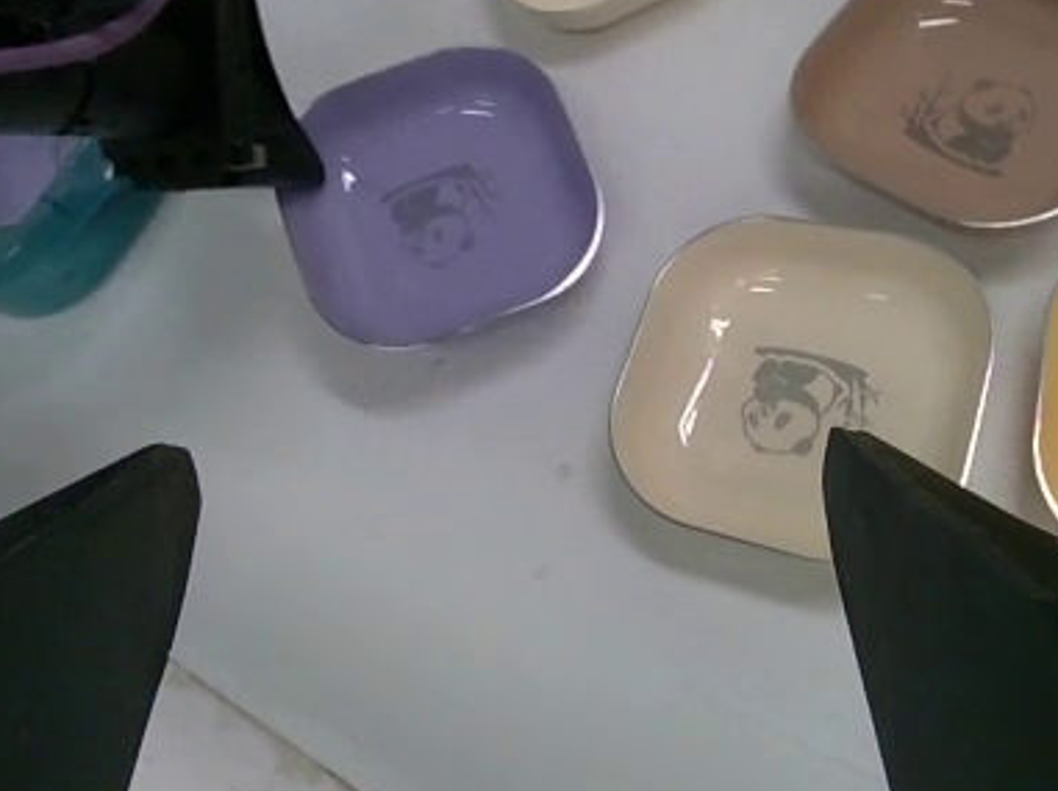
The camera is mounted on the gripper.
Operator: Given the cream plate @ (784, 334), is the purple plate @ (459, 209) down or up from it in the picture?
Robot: up
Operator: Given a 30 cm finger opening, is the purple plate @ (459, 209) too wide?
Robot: no
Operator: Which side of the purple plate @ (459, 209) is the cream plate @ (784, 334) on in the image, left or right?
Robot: right
